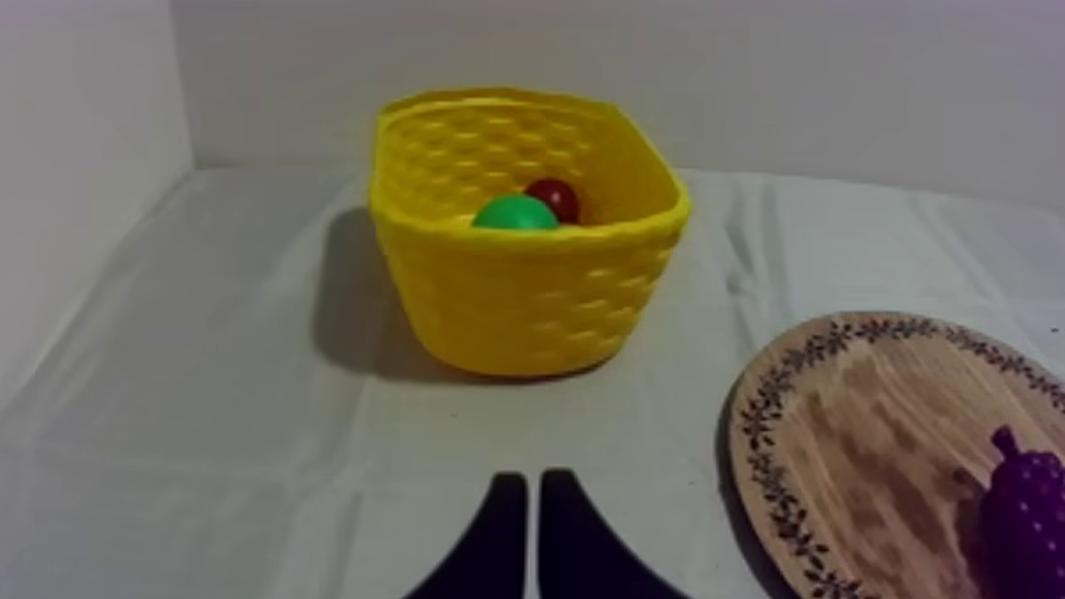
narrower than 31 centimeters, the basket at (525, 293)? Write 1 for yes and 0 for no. 1
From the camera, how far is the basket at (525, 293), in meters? approx. 0.384 meters
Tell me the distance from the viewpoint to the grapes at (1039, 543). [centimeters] approx. 27.7 centimeters
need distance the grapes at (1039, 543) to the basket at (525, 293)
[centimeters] approx. 32.5 centimeters
